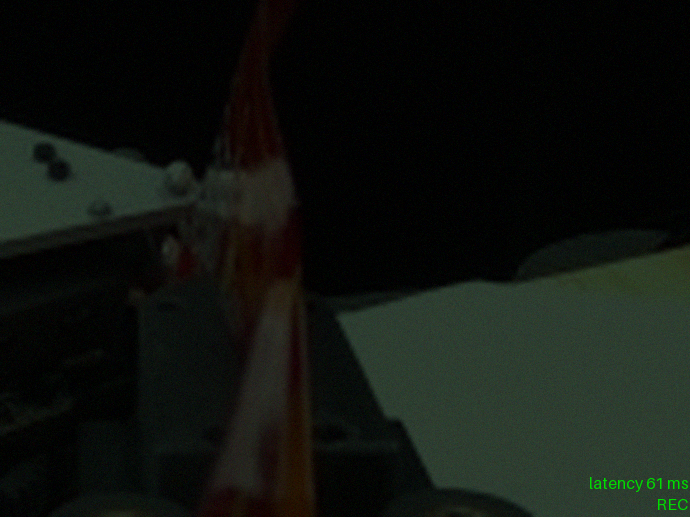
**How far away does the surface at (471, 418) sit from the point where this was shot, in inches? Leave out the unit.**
21.6

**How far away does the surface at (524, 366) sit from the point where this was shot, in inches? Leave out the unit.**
23.2

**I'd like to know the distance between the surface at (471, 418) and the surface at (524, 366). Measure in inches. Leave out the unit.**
2.2

